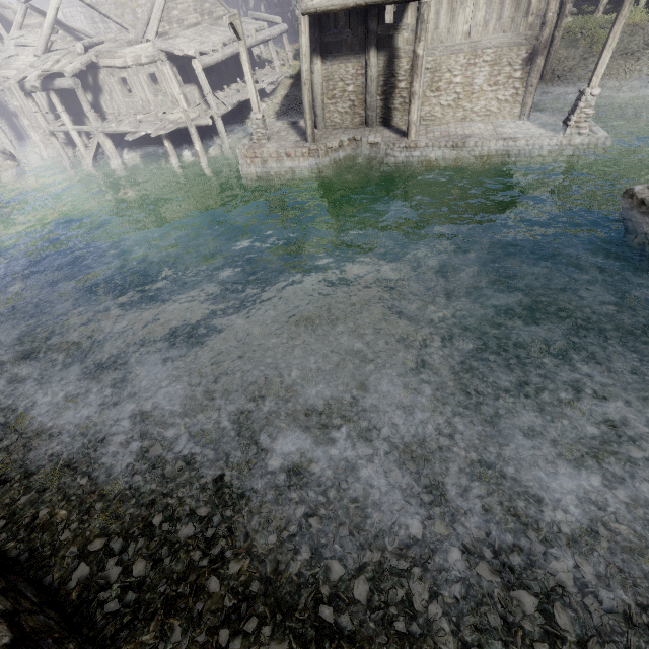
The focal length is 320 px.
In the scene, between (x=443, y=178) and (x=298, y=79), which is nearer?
(x=443, y=178)

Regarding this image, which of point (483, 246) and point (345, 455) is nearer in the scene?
point (345, 455)

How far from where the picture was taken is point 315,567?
4566 mm

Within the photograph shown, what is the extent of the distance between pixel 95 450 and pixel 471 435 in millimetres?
7314

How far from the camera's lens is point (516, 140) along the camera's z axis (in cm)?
1346

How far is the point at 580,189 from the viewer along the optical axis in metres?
12.1

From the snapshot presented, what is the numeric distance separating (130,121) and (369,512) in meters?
23.9

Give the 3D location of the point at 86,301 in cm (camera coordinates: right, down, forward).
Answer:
(-821, -79, 1120)

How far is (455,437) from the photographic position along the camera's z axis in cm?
595

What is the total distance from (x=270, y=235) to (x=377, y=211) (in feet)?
14.6

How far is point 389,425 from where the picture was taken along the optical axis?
6.35 metres

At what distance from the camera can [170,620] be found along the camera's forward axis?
422cm

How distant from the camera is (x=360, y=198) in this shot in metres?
14.1

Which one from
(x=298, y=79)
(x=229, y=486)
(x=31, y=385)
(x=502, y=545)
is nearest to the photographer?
(x=502, y=545)

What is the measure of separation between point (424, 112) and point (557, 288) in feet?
38.5

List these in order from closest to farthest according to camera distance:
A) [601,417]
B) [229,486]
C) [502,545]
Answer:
[502,545] < [229,486] < [601,417]

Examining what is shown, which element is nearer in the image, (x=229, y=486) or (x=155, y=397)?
(x=229, y=486)

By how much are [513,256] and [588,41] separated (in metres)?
19.2

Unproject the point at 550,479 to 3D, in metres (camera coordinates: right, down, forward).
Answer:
(3.67, 2.51, 5.27)

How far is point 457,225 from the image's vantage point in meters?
11.7

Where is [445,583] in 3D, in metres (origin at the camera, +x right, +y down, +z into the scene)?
(1.60, 3.42, 4.29)

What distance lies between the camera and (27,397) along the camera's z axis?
7957 millimetres

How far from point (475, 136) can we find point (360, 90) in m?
5.87
